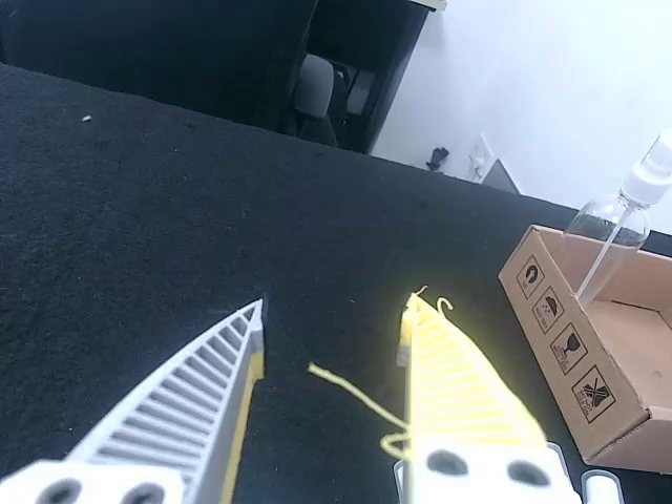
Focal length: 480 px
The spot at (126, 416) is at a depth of 8.3cm.
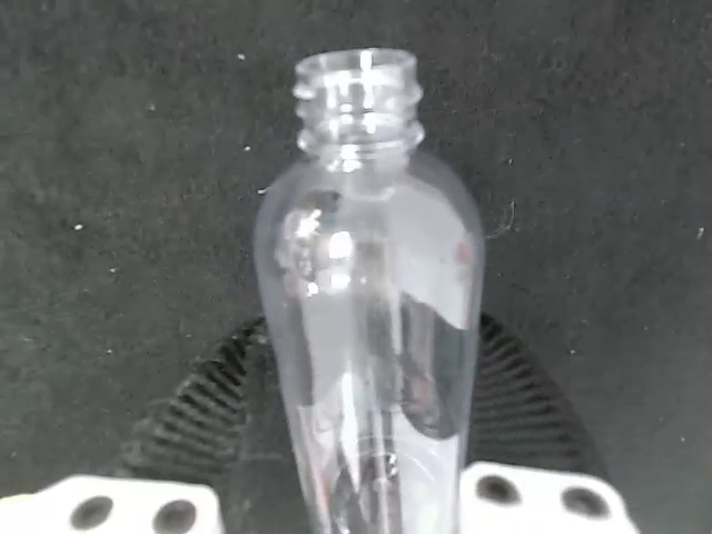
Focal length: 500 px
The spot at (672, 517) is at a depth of 18.9cm.
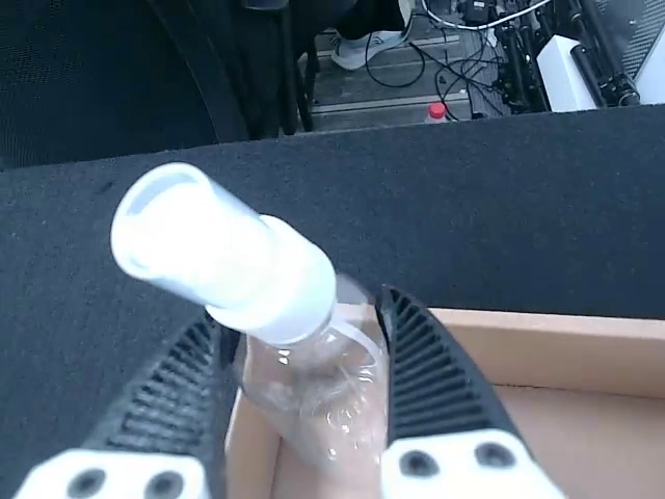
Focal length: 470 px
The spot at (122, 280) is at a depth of 26.2cm.
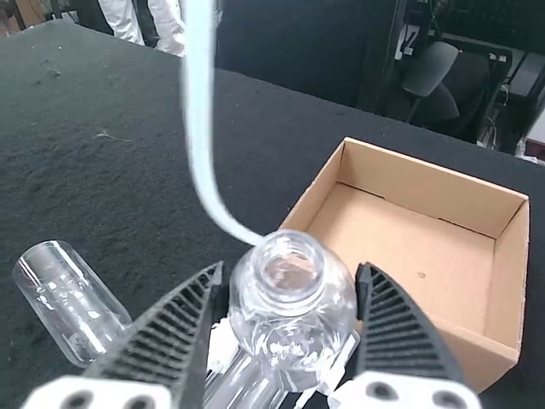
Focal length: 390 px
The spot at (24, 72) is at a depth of 54.9cm.
